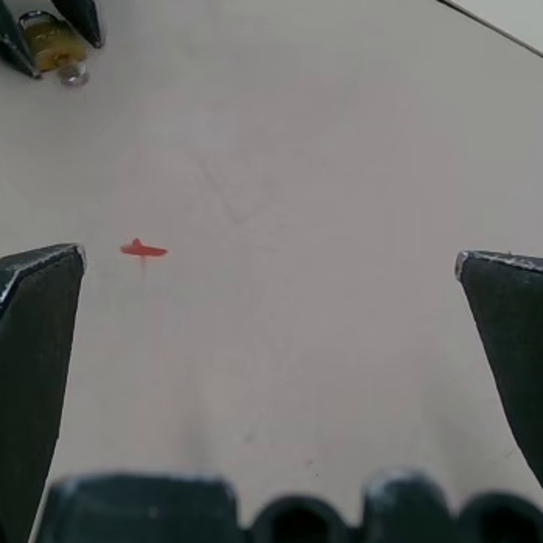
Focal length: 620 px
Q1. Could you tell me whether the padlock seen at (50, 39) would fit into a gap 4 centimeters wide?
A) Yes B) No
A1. A

